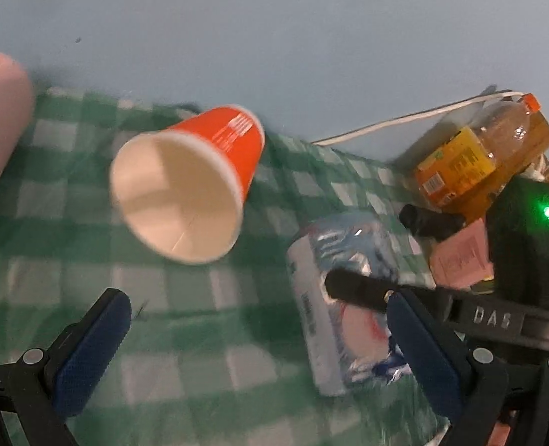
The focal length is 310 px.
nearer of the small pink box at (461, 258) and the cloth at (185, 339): the cloth
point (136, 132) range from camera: 24 cm
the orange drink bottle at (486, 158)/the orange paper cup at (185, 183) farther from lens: the orange drink bottle
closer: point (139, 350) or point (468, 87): point (139, 350)
